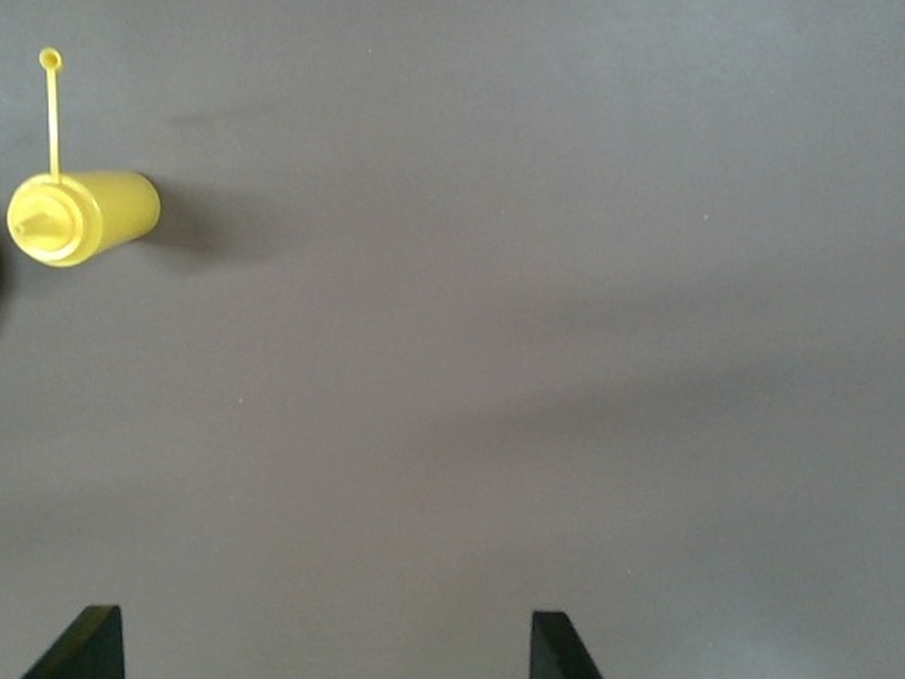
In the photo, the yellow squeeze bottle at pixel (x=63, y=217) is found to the left of the gripper.
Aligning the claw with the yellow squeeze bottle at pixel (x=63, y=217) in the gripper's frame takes 15 cm left and 12 cm up.
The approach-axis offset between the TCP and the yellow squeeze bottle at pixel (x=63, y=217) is 20 cm.
